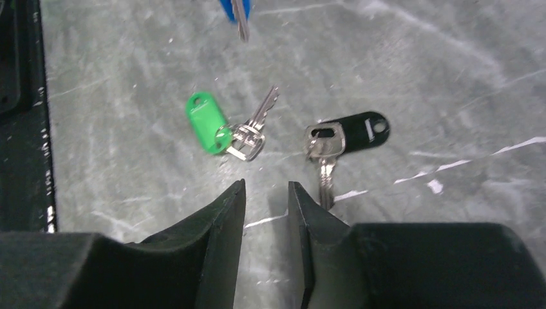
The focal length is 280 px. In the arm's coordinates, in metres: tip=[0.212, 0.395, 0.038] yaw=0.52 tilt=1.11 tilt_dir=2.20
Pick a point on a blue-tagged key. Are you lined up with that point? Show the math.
Blue-tagged key: at (237, 18)
Spot straight below the gripper: (278, 192)
Gap right in the image ≈ -0.029 m
Gap up in the image ≈ 0.126 m
Image right, in the arm's axes = (cos(yaw), sin(yaw)) = (cos(0.52), sin(0.52)) = (0.868, 0.497)
Image up, in the arm's axes = (-sin(yaw), cos(yaw)) = (-0.497, 0.868)
Move = gap right * image right + gap up * image up = -0.029 * (0.868, 0.497) + 0.126 * (-0.497, 0.868) = (-0.088, 0.095) m
New position = tip + move = (0.212, 0.395) + (-0.088, 0.095) = (0.124, 0.490) m
Distance to move = sqrt((-0.088)^2 + 0.095^2) = 0.129 m
Lined up (within 0.02 m)? 0.129 >= 0.02, so no
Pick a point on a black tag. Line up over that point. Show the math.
Black tag: at (366, 128)
Spot straight below the gripper: (278, 192)
Gap right in the image ≈ 0.055 m
Gap up in the image ≈ 0.036 m
Image right, in the arm's axes = (cos(yaw), sin(yaw)) = (cos(0.52), sin(0.52)) = (0.868, 0.497)
Image up, in the arm's axes = (-sin(yaw), cos(yaw)) = (-0.497, 0.868)
Move = gap right * image right + gap up * image up = 0.055 * (0.868, 0.497) + 0.036 * (-0.497, 0.868) = (0.030, 0.059) m
New position = tip + move = (0.212, 0.395) + (0.030, 0.059) = (0.242, 0.454) m
Distance to move = sqrt(0.030^2 + 0.059^2) = 0.066 m
Lined up already (within 0.02 m)? 0.066 >= 0.02, so no
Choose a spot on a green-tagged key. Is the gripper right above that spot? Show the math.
Green-tagged key: at (203, 112)
Spot straight below the gripper: (278, 192)
Gap right in the image ≈ -0.051 m
Gap up in the image ≈ 0.054 m
Image right, in the arm's axes = (cos(yaw), sin(yaw)) = (cos(0.52), sin(0.52)) = (0.868, 0.497)
Image up, in the arm's axes = (-sin(yaw), cos(yaw)) = (-0.497, 0.868)
Move = gap right * image right + gap up * image up = -0.051 * (0.868, 0.497) + 0.054 * (-0.497, 0.868) = (-0.071, 0.022) m
New position = tip + move = (0.212, 0.395) + (-0.071, 0.022) = (0.141, 0.417) m
Distance to move = sqrt((-0.071)^2 + 0.022^2) = 0.074 m
Lined up (within 0.02 m)? 0.074 >= 0.02, so no
